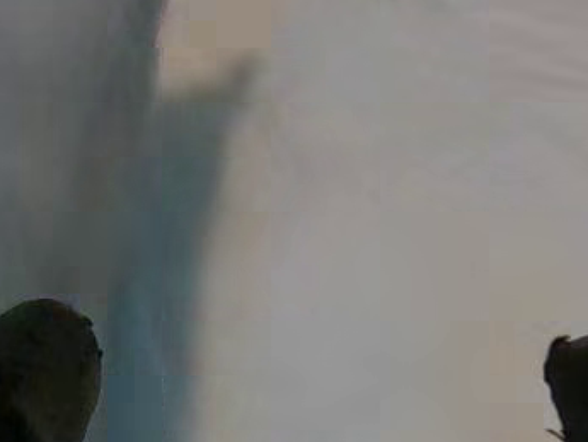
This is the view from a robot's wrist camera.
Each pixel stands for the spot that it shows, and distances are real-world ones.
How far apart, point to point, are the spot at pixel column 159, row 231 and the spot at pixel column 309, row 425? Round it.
Estimated: 5 inches.
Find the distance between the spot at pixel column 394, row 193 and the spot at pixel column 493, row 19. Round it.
Just about 5 inches.
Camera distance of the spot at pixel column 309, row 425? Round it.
The camera is 9 inches from the spot at pixel column 309, row 425.
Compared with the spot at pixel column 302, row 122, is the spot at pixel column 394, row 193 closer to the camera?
yes
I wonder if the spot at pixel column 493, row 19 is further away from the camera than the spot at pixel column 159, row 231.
yes
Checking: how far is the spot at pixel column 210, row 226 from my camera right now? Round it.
About 12 inches from the camera.
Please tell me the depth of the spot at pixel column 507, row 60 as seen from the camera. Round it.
The depth is 13 inches.
